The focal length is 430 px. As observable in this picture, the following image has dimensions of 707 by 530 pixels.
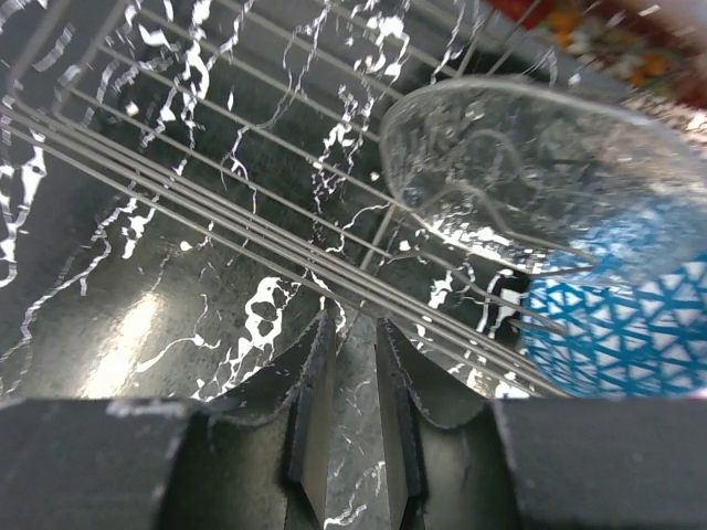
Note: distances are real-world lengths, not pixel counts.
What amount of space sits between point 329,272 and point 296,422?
18.9 centimetres

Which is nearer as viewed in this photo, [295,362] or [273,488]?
[273,488]

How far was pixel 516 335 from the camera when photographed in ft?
0.935

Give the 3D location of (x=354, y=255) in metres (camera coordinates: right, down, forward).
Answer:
(-0.002, -0.009, 0.275)

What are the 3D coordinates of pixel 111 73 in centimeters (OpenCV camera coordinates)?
(-15.1, -12.0, 26.2)

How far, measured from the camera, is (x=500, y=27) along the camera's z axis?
11.71 inches

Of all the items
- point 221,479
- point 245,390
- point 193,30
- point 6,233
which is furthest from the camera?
point 193,30

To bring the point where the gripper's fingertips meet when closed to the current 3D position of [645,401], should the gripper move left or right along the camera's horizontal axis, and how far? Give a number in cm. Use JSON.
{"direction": "right", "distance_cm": 2.5}

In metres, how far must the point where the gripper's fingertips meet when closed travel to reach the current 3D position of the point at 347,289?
0.124

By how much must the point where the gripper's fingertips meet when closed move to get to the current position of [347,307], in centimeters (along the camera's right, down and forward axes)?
(-0.5, 0.4, 12.4)

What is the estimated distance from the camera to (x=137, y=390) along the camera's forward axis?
0.833ft

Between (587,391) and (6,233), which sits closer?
(587,391)

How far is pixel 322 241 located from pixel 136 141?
12.8cm

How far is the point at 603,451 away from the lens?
0.102 ft

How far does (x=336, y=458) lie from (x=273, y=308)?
0.331ft

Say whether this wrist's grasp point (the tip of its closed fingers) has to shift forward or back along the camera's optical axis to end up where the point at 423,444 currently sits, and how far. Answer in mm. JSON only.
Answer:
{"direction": "back", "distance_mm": 83}

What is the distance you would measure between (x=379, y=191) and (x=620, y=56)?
170 millimetres

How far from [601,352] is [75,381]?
12.03 inches

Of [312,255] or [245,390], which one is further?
[312,255]

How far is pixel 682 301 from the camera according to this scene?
0.768ft

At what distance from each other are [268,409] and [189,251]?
0.211 metres

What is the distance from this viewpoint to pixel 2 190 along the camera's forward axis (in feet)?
0.821

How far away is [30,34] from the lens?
0.257 metres

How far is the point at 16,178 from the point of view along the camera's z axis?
0.252 metres

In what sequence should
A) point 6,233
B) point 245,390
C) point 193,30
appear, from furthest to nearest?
point 193,30 → point 6,233 → point 245,390

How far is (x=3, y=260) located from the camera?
248 mm

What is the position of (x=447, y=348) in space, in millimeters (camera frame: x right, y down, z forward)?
(58, 51, 280)
